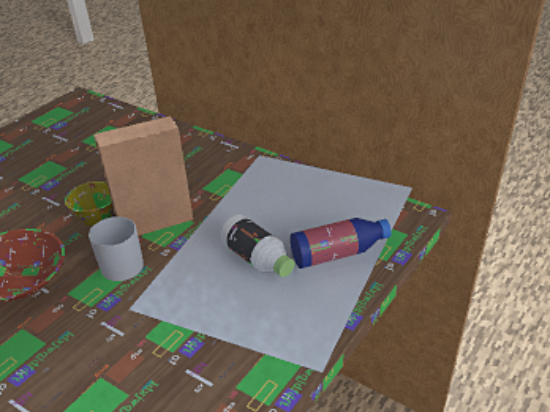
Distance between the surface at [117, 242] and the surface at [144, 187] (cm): 9.6
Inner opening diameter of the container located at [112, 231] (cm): 6.6
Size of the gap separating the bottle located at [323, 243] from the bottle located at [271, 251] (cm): 1.2
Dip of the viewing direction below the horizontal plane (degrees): 37
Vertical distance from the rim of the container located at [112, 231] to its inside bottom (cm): 6.3
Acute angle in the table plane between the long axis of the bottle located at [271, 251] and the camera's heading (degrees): 40
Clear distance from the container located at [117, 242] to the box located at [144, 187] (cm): 3.1
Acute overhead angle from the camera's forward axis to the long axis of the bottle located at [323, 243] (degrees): 73
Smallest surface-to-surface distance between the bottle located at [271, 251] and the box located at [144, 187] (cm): 9.9
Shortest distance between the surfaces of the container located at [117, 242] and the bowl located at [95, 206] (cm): 6.7
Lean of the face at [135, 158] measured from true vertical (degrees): 0
